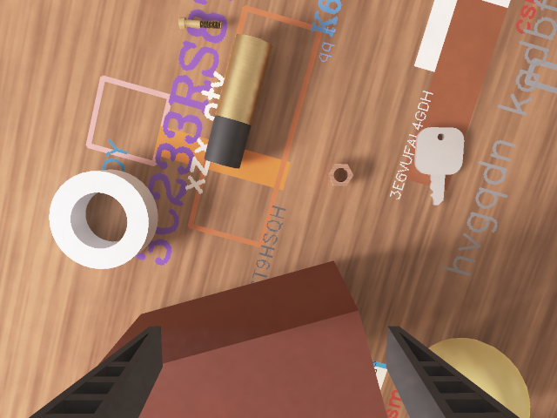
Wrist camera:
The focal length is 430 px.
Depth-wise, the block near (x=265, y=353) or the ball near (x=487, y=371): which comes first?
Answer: the block
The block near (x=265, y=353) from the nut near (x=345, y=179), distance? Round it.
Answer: 4 inches
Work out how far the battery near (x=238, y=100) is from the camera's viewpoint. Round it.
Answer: 9 inches
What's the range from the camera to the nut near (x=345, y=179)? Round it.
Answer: 10 inches
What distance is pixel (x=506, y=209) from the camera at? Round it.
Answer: 10 inches
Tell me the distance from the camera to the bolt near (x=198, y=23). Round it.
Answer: 9 inches
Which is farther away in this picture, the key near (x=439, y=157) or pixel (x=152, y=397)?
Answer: the key near (x=439, y=157)
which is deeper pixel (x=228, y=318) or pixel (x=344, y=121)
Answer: pixel (x=344, y=121)
